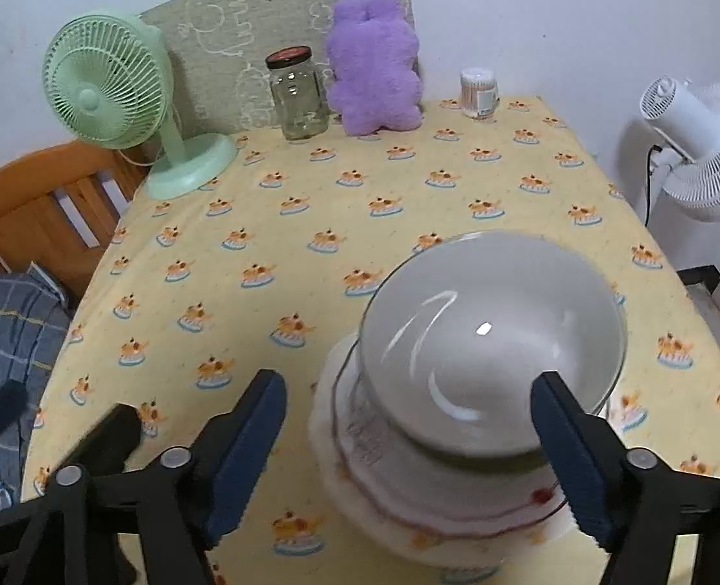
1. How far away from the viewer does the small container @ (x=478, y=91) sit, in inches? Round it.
Somewhere near 21 in.
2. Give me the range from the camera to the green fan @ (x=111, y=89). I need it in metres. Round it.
Roughly 0.38 m.
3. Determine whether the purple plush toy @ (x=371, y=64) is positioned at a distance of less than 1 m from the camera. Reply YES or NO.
YES
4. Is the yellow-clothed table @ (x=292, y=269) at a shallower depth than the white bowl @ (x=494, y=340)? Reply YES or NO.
NO
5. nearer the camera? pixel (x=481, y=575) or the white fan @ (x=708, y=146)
Pixel (x=481, y=575), it seems.
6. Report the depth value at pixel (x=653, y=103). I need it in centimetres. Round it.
About 48 cm.
